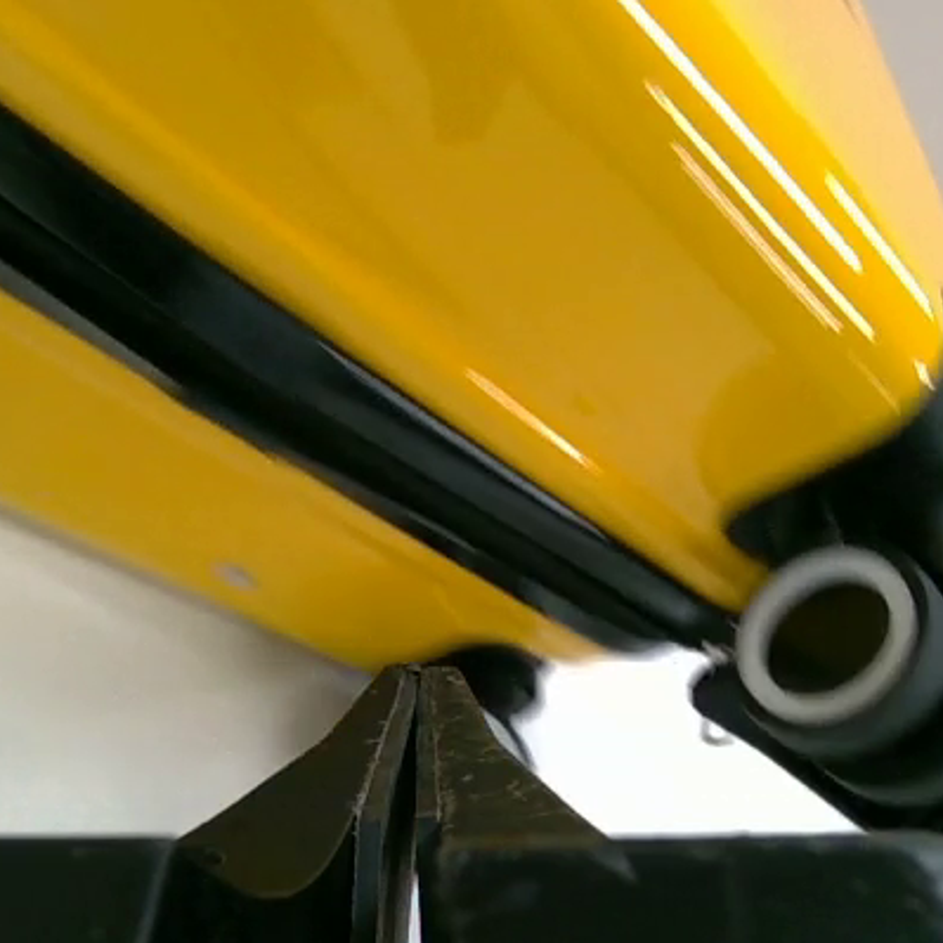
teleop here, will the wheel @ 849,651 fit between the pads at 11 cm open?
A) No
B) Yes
B
